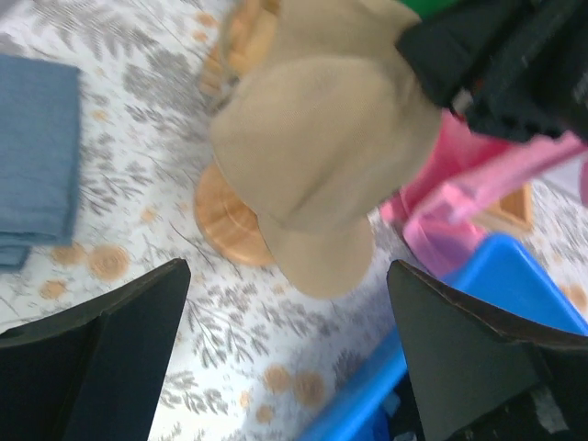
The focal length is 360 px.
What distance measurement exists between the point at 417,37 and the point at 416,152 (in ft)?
0.228

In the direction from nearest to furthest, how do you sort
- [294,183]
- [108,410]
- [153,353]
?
1. [108,410]
2. [153,353]
3. [294,183]

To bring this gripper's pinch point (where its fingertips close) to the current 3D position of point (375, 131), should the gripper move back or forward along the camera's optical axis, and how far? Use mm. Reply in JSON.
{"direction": "forward", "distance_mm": 57}

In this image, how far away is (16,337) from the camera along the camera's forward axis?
0.239ft

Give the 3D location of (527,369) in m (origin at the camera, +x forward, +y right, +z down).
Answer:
(0.063, 0.041, 0.026)

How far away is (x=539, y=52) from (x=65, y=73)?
46.3 cm

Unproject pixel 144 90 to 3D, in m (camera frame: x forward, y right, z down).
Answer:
(0.464, -0.199, -0.177)

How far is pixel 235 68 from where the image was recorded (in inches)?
20.77

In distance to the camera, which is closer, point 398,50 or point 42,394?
point 42,394

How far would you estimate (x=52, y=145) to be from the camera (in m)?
0.372

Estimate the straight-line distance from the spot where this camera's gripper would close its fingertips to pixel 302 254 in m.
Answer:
0.154

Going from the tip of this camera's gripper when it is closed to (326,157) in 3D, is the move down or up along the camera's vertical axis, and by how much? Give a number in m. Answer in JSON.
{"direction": "up", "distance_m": 0.059}

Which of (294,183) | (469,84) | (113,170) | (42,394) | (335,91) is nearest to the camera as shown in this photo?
(42,394)

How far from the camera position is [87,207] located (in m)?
0.388

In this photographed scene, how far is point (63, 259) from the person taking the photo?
1.186 feet

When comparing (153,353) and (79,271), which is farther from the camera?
(79,271)

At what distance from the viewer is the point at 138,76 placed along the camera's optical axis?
18.42 inches

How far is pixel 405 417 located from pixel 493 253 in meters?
0.244

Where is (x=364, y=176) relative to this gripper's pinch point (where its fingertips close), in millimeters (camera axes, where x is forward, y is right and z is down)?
(77, 47, -49)

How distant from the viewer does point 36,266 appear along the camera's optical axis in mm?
350

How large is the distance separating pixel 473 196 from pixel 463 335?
40.6 centimetres

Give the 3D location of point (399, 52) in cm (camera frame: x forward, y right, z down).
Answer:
(21.1, 6.1, -10.3)

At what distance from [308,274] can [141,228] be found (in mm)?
210

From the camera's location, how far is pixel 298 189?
0.744 ft

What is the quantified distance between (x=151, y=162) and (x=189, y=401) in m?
0.276

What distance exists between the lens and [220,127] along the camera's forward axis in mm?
228

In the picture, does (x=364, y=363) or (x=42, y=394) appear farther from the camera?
(x=364, y=363)
